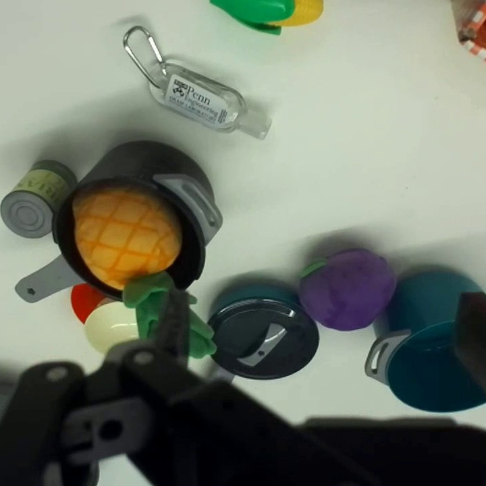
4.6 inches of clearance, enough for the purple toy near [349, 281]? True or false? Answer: true
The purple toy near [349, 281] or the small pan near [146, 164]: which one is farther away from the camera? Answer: the purple toy
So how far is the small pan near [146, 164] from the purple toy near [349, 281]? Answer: 19.6 centimetres
